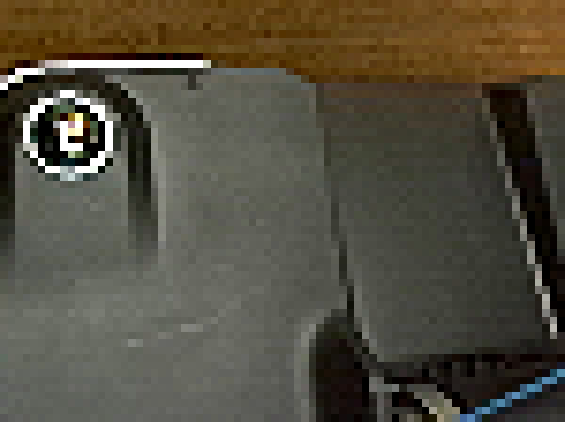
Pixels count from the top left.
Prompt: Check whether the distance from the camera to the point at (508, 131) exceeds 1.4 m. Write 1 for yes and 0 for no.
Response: 0

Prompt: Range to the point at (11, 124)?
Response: About 0.450 m

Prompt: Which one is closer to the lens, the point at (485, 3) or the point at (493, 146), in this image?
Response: The point at (493, 146)

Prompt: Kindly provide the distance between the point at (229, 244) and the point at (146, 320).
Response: About 0.071 m

